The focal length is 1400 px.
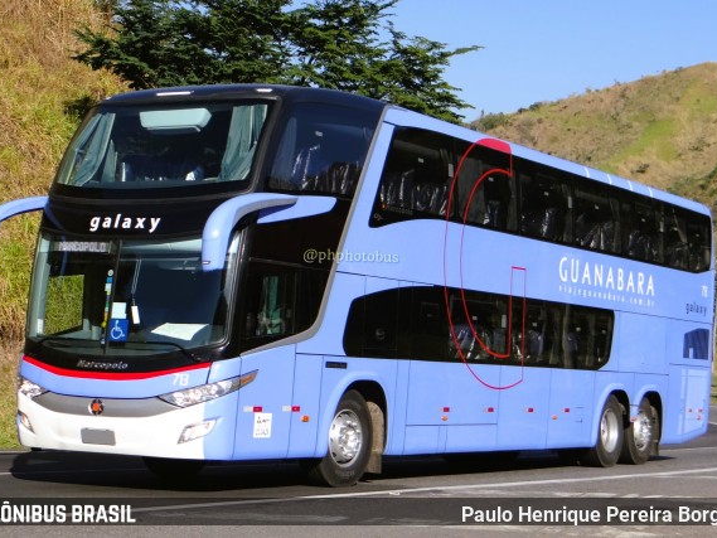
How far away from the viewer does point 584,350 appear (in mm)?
21292

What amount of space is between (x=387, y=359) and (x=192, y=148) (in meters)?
3.56

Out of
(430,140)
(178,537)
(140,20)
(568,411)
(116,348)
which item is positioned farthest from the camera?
(140,20)

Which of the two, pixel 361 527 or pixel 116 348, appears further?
pixel 116 348

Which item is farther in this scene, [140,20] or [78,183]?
[140,20]

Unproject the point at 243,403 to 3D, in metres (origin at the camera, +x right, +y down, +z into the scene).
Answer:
(-1.13, 1.33, 13.85)

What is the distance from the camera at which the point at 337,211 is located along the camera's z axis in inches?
601

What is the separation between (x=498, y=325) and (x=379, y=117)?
160 inches

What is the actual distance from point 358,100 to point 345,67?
1928 centimetres

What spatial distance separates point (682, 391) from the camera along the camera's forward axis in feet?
81.6

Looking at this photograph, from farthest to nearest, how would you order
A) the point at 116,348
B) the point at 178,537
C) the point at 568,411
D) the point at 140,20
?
the point at 140,20, the point at 568,411, the point at 116,348, the point at 178,537

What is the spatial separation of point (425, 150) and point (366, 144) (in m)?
1.34

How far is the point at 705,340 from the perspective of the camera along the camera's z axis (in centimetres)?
2607

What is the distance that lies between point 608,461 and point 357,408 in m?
7.96

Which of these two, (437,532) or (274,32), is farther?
(274,32)

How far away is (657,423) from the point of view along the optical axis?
78.8ft

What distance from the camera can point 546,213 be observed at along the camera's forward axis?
20068mm

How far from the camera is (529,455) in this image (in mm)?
26463

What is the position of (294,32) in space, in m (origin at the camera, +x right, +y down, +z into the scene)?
(-1.59, -5.84, 34.61)

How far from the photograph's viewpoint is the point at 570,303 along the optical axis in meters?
20.8

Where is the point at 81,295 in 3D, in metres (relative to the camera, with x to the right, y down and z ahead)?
(-2.83, 0.27, 14.30)

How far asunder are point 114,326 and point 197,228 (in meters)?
1.30

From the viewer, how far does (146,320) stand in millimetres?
13844
